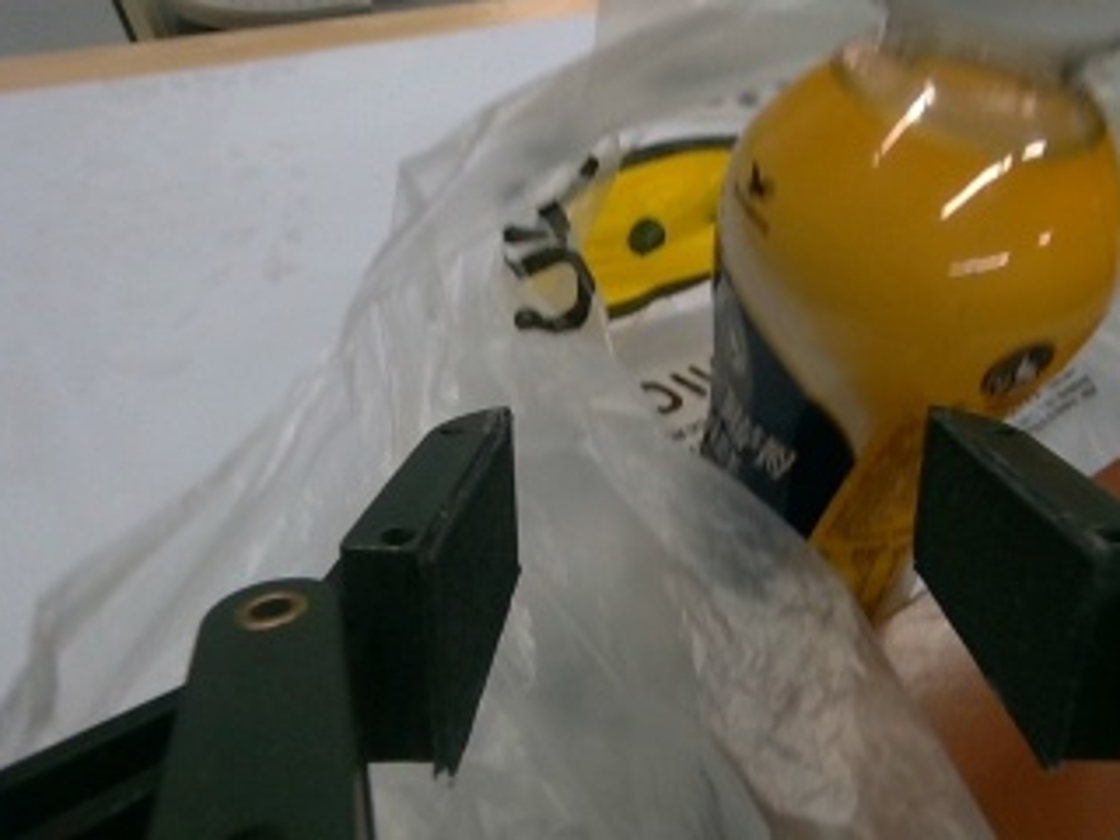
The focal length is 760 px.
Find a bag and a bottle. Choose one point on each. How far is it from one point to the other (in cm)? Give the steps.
Bag: pixel (631, 579), depth: about 18.2 cm
Bottle: pixel (915, 299), depth: about 9.9 cm
Difference across the image: about 6.6 cm
Depth difference = 18.2 - 9.9 = 8.3 cm
Distance = sqrt(difference across the image^2 + depth difference^2) = sqrt(6.6^2 + 8.3^2) = 10.6 cm
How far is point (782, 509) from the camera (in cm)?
14.0
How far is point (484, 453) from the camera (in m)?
0.09
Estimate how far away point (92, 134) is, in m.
0.33
